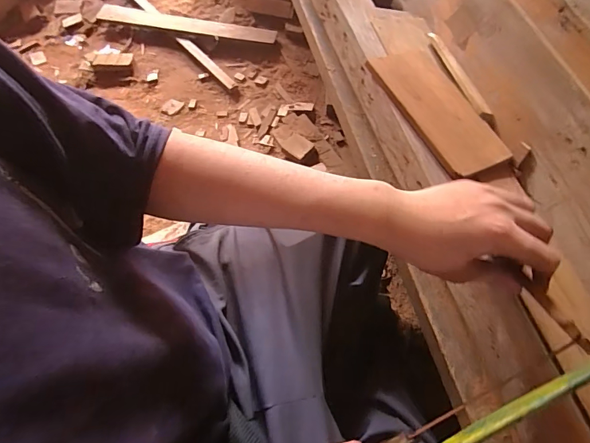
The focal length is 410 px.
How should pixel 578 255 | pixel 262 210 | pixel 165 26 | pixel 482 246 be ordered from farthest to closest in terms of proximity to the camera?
pixel 165 26 → pixel 578 255 → pixel 262 210 → pixel 482 246

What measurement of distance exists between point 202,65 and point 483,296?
0.898 meters

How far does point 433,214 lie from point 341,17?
407 mm

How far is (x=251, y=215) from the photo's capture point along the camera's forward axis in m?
0.385

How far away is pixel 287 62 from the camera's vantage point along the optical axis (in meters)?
1.049

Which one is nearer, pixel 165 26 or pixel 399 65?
pixel 399 65

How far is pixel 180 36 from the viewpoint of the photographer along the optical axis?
1.105m

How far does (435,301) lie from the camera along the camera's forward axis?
480 mm

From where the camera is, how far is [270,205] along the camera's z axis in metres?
0.372

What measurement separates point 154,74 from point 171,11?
0.787ft

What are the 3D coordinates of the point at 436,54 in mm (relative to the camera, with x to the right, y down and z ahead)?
(213, -251, 605)

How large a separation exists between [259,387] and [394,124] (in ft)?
1.225

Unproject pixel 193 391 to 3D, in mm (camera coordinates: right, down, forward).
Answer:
(-94, 157, 386)

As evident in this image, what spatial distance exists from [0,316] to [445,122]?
0.499 metres

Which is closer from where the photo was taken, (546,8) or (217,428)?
(217,428)

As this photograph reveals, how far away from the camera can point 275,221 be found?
0.383m

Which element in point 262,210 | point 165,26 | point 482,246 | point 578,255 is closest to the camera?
point 482,246

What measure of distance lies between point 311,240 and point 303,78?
0.580 m

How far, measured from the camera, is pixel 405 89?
53.9 cm

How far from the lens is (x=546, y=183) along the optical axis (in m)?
0.510

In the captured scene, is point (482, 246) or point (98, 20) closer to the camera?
point (482, 246)

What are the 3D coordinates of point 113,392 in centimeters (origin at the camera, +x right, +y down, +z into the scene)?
(-12.3, 11.6, 28.6)

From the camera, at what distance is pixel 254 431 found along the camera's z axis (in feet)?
1.588
